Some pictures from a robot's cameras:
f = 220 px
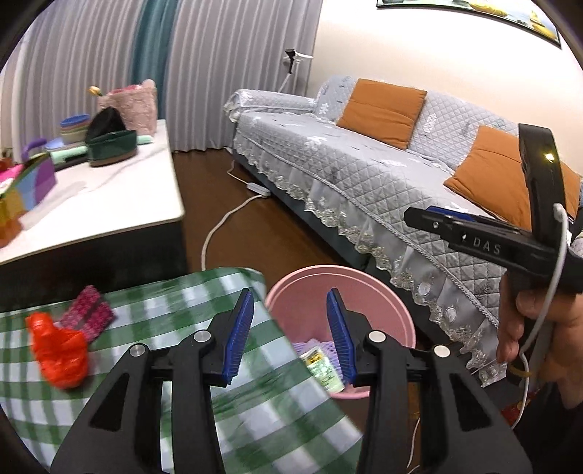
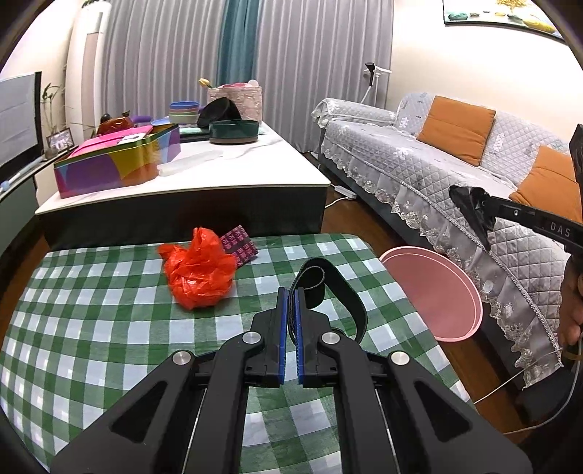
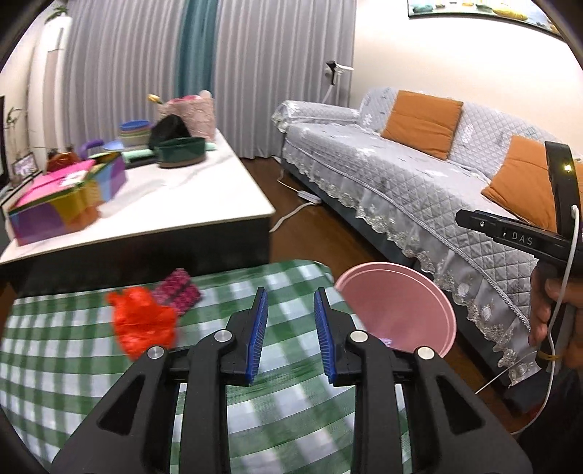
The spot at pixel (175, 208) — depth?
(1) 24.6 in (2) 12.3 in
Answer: 2
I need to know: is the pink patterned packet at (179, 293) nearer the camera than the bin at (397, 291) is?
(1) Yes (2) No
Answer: 1
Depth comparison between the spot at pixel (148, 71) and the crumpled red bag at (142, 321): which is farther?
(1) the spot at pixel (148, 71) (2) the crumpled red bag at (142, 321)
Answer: 1
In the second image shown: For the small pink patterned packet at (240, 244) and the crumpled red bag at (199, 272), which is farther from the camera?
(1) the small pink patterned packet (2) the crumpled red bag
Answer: 1
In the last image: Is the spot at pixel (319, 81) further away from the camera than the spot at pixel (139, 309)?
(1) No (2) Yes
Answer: 2
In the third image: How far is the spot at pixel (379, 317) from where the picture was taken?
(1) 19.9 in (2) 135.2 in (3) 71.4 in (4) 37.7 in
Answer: 1
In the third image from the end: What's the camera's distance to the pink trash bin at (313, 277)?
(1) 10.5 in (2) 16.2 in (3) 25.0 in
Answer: 2
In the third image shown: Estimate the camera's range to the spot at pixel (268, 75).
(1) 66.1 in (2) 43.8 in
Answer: 1
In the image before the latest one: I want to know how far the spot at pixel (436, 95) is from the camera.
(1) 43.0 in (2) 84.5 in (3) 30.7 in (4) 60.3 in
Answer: 1
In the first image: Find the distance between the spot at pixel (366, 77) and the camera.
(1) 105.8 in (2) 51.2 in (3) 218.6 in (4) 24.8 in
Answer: 2
